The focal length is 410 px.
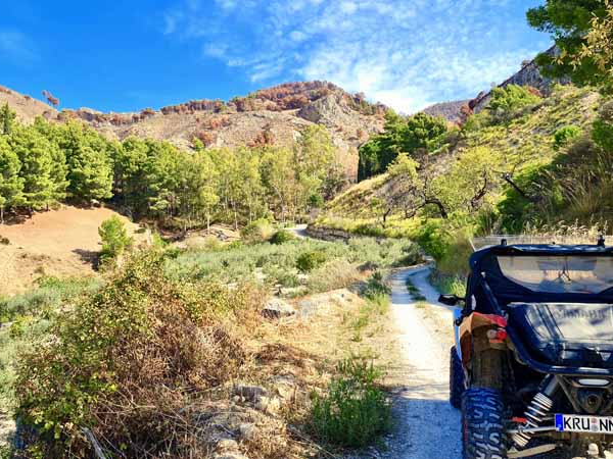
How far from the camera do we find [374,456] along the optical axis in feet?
12.7

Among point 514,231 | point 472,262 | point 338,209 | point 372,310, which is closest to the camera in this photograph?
point 472,262

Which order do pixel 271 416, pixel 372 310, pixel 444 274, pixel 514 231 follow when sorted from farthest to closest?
pixel 444 274
pixel 514 231
pixel 372 310
pixel 271 416

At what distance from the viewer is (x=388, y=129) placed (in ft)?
249

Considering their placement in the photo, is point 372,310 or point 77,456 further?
point 372,310

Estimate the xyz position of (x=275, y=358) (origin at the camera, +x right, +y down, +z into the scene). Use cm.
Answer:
(-47, 196, 625)

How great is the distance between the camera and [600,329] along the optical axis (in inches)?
104

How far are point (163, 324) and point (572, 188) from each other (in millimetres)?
13150

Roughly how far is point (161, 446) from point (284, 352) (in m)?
2.87

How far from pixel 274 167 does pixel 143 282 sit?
66.2 m

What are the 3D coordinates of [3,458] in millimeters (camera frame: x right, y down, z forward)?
(-3303, 2502, 4518)

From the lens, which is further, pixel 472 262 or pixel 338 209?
pixel 338 209

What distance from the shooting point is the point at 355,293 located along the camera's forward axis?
44.3ft

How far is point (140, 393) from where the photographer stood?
414 cm

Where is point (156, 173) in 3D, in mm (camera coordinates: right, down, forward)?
(-21542, -8008, 59442)

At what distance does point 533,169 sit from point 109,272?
55.1ft

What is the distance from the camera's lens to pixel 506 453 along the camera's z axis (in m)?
2.56

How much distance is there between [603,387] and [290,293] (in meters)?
12.3

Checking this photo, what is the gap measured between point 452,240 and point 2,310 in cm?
2391

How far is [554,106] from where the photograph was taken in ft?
165

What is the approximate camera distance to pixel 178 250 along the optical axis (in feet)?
152

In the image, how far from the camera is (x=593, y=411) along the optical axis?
252 centimetres

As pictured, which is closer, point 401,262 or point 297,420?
point 297,420
